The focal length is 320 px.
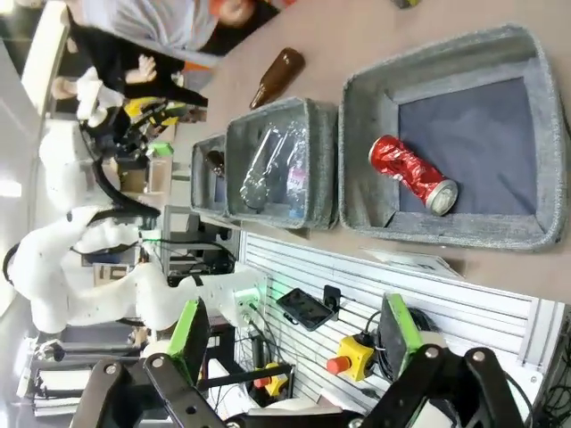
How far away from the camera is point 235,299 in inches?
39.81

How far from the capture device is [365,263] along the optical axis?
2.258ft

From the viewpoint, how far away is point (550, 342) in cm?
34.4

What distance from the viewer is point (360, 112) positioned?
443 millimetres

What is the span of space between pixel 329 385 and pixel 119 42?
1303mm

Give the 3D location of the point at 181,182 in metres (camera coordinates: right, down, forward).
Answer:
(-0.842, -0.310, 2.490)

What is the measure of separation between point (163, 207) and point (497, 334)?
2.261 metres

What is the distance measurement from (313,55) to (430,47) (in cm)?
36.9

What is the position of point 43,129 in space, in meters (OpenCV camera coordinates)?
(-4.064, -1.527, 4.155)

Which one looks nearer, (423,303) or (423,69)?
(423,69)

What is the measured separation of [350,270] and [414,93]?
0.436 metres

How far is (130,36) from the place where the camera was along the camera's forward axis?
92.4 cm

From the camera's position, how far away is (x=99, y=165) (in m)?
0.513

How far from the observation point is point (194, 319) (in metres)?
0.121

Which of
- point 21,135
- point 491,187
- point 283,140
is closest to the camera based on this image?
point 491,187

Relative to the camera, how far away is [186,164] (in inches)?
94.94

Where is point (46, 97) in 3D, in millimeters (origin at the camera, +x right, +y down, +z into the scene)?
(-3962, -2042, 4007)

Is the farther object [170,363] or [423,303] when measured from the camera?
[423,303]

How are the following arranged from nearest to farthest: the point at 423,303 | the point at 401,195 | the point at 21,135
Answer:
the point at 401,195, the point at 423,303, the point at 21,135

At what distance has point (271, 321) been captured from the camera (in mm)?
987

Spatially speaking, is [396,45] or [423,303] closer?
[396,45]

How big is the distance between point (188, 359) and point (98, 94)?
521 millimetres

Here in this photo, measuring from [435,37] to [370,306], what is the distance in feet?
1.763
